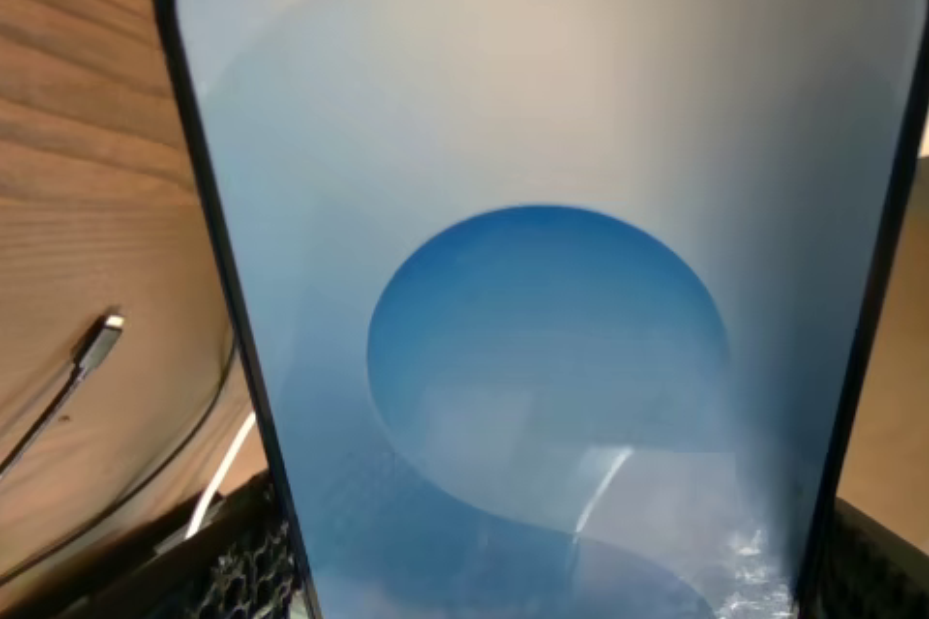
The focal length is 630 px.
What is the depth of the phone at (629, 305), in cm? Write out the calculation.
Physical size ≈ 7.6 cm
Endpoints: (229, 305), (879, 305)
Size in the image = 879 − 229 = 650 px
Distance from the camera = focal length × physical size / size in the image = 630 × 7.6 / 650 = 7.4 cm
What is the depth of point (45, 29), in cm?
18.0
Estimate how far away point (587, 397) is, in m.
0.080
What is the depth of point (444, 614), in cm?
9.3
